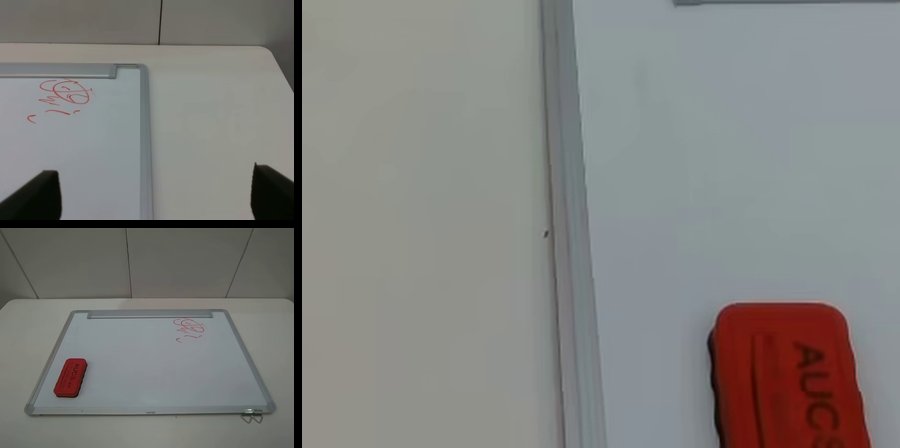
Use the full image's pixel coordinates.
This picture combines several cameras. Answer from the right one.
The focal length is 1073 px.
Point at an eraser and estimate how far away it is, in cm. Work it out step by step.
Pixel: (796, 427)
Edges: (720, 443), (866, 425)
Span in pixels = √((866 − 720)² + (443 − 425)²) = 147 px
Actual span ≈ 5.7 cm
Depth = focal length × actual span ÷ span in pixels = 1073 × 5.7 ÷ 147 = 41.6 cm
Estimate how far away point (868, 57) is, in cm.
57.0
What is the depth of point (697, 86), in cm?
55.2
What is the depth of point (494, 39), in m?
0.565
